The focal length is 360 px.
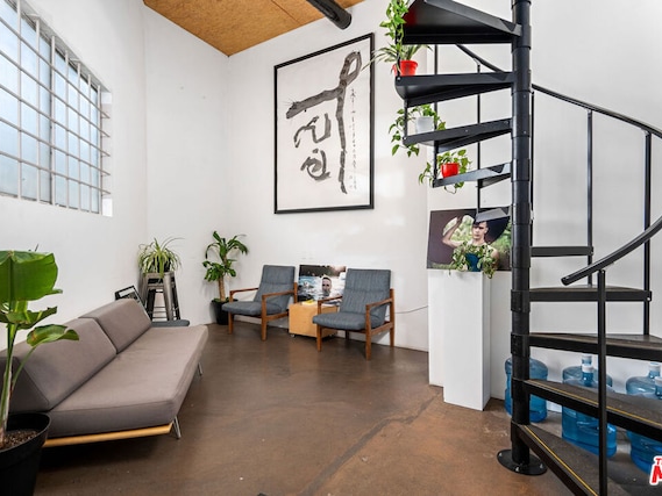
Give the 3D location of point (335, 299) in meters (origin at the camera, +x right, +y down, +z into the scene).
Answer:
(0.06, 0.65, 4.59)

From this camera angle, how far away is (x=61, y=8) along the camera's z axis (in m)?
2.89

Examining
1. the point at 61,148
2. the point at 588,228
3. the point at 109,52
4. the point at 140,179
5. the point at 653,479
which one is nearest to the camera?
the point at 653,479

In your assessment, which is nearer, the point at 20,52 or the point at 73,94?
the point at 20,52

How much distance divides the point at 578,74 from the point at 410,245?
230 centimetres

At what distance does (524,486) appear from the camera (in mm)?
1864

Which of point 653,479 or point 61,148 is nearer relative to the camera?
point 653,479

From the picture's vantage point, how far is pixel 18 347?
81.7 inches

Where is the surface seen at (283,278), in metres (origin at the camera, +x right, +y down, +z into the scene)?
(-0.69, 0.44, 5.26)

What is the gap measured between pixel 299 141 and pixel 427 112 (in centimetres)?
284

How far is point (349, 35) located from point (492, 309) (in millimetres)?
3929

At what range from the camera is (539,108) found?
272 cm

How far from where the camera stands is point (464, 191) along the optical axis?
306 centimetres

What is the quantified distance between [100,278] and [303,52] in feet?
13.2

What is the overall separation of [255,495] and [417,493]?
0.81 meters

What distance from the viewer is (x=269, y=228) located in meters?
5.59

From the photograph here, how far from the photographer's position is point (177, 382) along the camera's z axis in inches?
87.7

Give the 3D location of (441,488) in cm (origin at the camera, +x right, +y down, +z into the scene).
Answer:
(57, 123, 184)

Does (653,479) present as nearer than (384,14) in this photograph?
Yes

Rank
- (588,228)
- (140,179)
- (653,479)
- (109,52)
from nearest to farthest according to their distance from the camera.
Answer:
(653,479) → (588,228) → (109,52) → (140,179)

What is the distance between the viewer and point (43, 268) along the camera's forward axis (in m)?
1.71

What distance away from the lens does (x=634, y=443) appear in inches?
80.7

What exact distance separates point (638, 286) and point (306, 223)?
3.75 m
